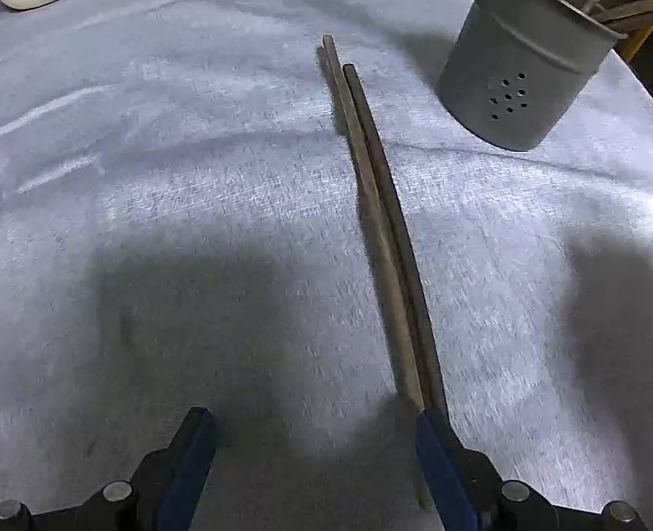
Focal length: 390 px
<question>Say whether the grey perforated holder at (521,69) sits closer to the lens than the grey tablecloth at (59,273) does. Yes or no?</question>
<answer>No.</answer>
